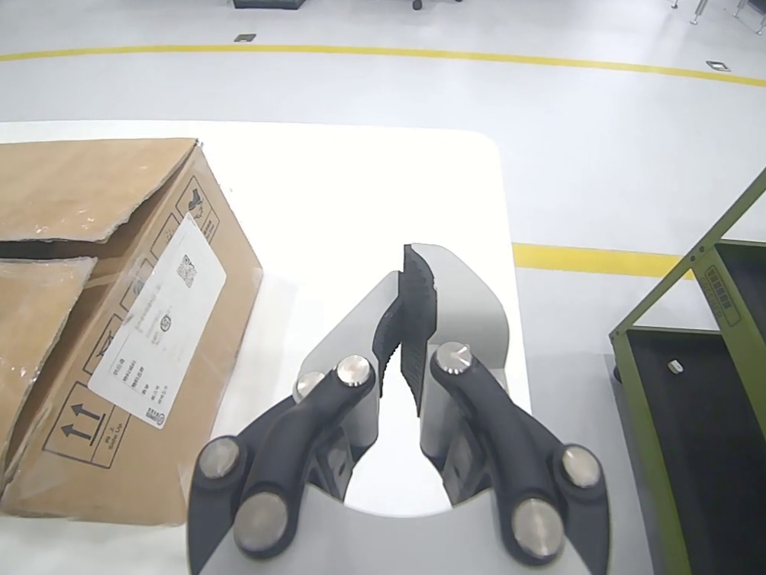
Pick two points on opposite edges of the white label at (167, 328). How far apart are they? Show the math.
Real span ≈ 12.3 cm
Endpoints: (122, 408), (212, 251)
Apparent span = sqrt((212 - 122)^2 + (408 - 251)^2) = 181 px
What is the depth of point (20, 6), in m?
2.736
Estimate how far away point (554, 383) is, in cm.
94.4
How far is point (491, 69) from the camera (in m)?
1.888
